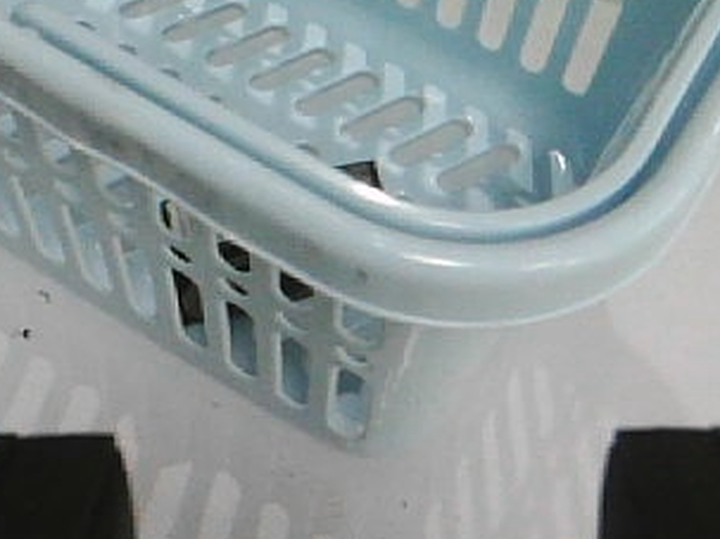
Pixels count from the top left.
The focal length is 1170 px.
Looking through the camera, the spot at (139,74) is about 23.9 centimeters away.
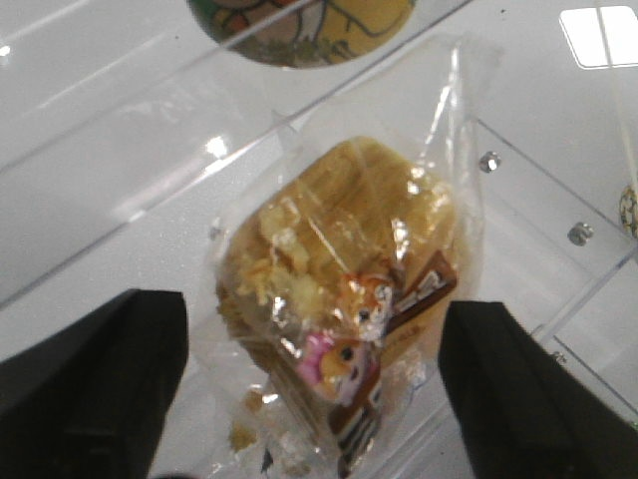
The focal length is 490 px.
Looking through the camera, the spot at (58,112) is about 37.2 centimeters away.
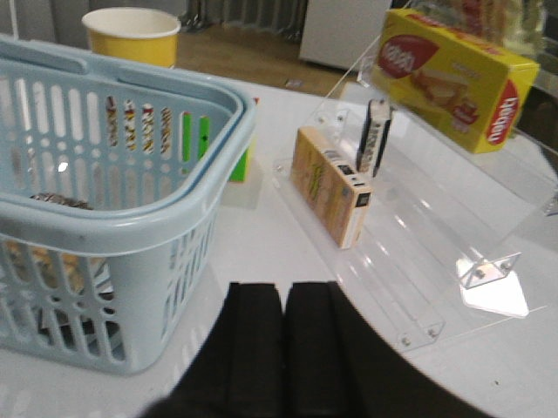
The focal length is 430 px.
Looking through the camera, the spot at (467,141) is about 43.5 centimeters away.
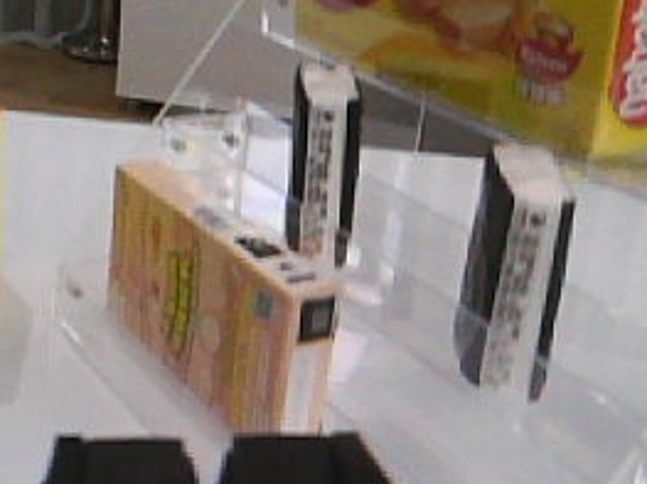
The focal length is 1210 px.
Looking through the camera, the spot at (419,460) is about 53.0 centimeters away.
